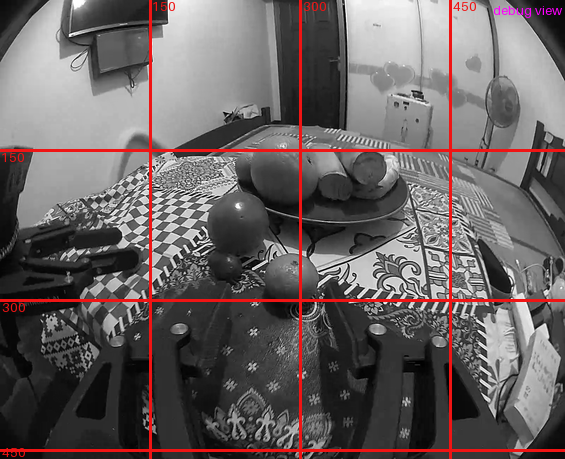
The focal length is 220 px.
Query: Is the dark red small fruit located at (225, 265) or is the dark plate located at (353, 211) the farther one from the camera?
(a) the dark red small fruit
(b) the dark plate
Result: b
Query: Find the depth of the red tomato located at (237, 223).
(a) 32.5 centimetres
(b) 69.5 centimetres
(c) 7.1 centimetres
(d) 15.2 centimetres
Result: d
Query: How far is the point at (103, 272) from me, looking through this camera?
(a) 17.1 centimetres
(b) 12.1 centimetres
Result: b
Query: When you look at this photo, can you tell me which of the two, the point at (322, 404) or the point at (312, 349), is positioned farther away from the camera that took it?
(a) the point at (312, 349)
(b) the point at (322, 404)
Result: a
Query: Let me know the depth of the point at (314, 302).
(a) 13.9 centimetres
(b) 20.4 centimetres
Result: a
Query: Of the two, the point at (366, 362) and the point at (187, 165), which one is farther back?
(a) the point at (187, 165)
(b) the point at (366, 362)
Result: a
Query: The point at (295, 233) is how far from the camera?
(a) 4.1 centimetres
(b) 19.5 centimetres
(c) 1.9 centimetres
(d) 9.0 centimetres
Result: b
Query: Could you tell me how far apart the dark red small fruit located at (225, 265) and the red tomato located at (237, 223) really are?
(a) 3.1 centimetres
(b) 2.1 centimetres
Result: a
